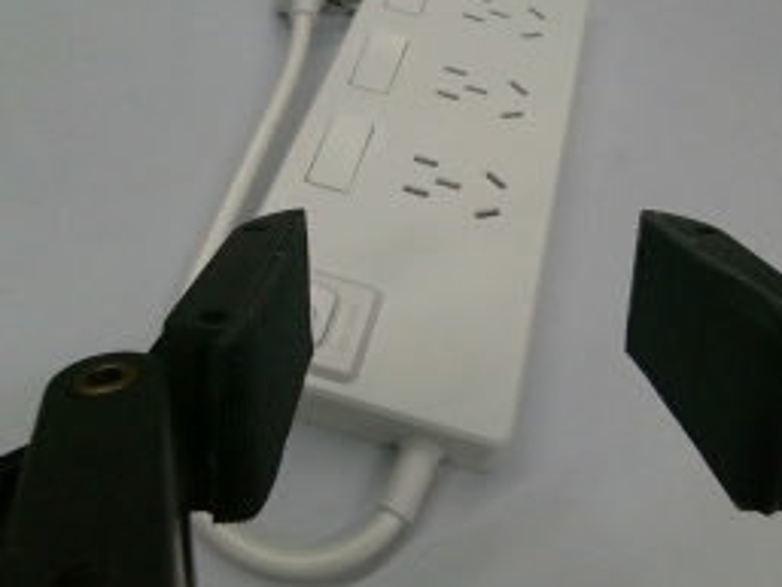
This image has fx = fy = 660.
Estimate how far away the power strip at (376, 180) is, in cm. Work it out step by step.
Real size ~ 8.5 cm
Edge pixels: (282, 164), (549, 212)
Size in pixels = sqrt((549 - 282)**2 + (212 - 164)**2) = 271 px
Distance from the camera = focal length * real size / size in pixels = 660 * 8.5 / 271 = 20.7 cm
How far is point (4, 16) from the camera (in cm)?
25.4
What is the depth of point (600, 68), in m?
0.282
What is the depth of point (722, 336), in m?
0.086
